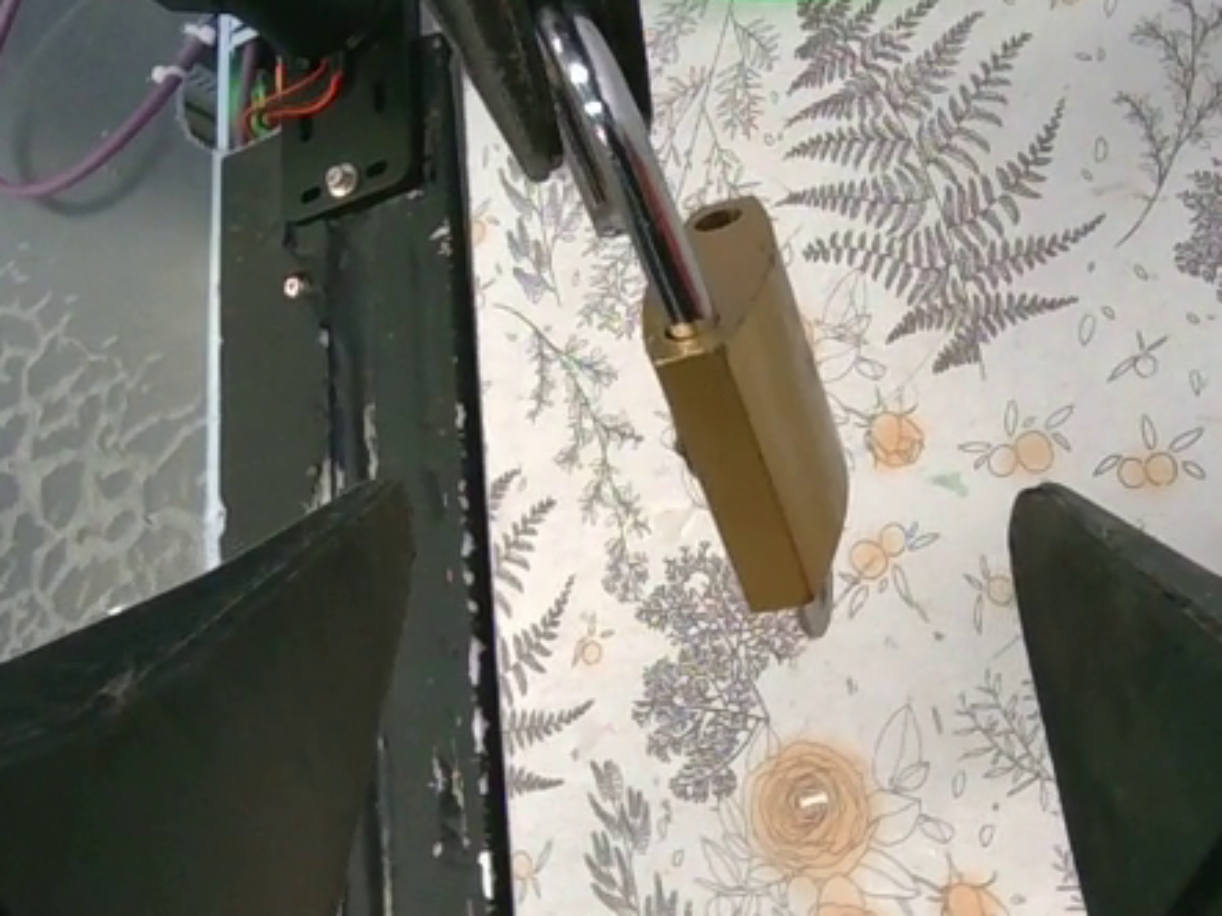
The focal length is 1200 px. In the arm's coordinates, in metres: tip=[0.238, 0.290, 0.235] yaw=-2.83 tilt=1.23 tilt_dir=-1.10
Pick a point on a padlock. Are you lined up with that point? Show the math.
Padlock: at (735, 362)
Where the gripper would land if it went straight down: (710, 510)
Error right in the image: about 0.009 m
Error up in the image: about 0.014 m
Image right, in the arm's axes = (cos(yaw), sin(yaw)) = (cos(-2.83), sin(-2.83)) = (-0.952, -0.307)
Image up, in the arm's axes = (-sin(yaw), cos(yaw)) = (0.307, -0.952)
Move = error right * image right + error up * image up = 0.009 * (-0.952, -0.307) + 0.014 * (0.307, -0.952) = (-0.004, -0.016) m
Target = tip + move = (0.238, 0.290) + (-0.004, -0.016) = (0.234, 0.274) m
Length of the move = sqrt((-0.004)^2 + (-0.016)^2) = 0.016 m
Lined up (within 0.02 m)? 0.016 < 0.02, so yes
